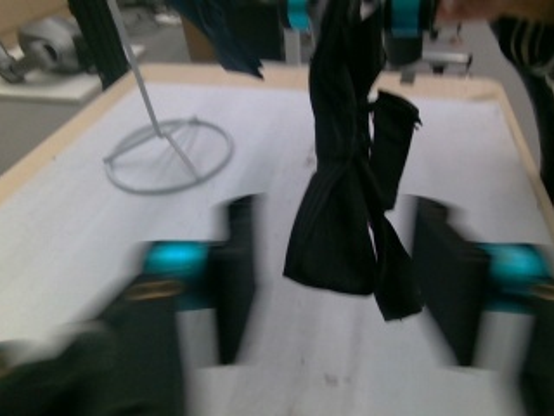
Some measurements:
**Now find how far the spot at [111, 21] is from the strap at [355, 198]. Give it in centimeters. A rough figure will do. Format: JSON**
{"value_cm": 141}

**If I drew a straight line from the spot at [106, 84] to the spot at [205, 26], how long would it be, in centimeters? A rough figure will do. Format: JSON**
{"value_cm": 121}

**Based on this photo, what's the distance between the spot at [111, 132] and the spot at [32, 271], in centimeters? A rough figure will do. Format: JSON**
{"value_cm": 21}

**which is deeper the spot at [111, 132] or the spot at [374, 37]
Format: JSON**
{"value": "spot at [111, 132]"}

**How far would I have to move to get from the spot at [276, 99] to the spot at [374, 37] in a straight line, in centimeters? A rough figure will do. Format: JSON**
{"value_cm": 42}

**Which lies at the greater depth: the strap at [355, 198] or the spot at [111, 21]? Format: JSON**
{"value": "spot at [111, 21]"}

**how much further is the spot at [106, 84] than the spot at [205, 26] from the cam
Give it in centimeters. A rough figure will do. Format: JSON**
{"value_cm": 104}

